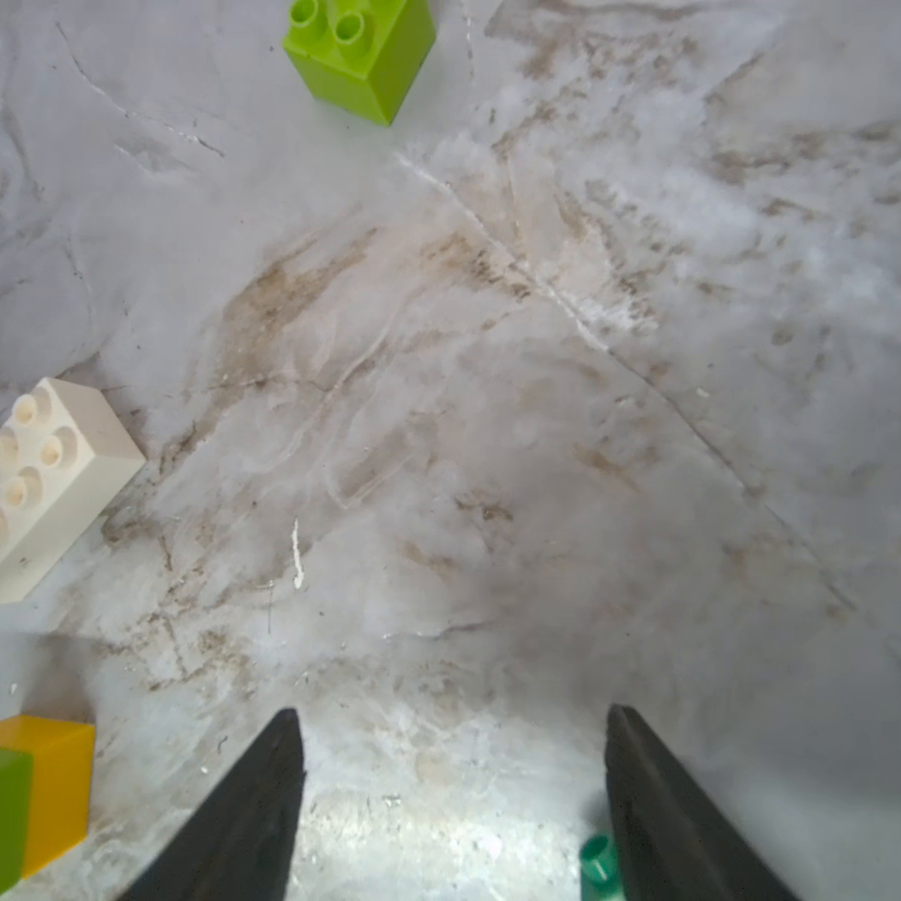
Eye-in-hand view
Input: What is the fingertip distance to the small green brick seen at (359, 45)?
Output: roughly 0.162 m
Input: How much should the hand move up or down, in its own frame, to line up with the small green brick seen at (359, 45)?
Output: up 0.118 m
